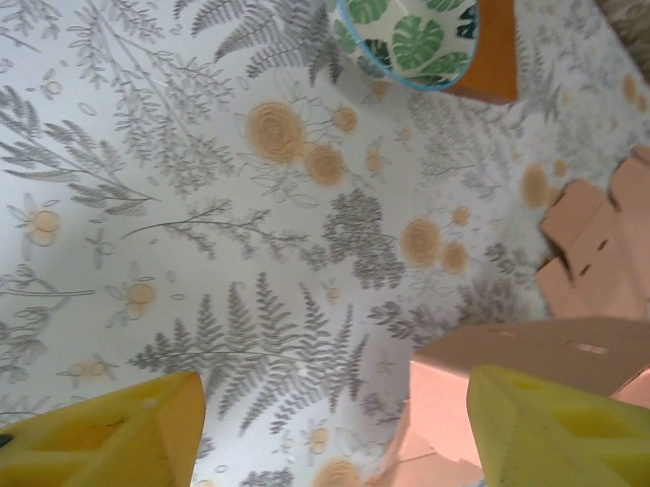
If the robot was trying to centre the cardboard @ [489, 81], did its aim overshoot to the left?

yes

Scanning the photo from its right edge to its left, does the centre come after or before the cardboard @ [489, 81]?

after

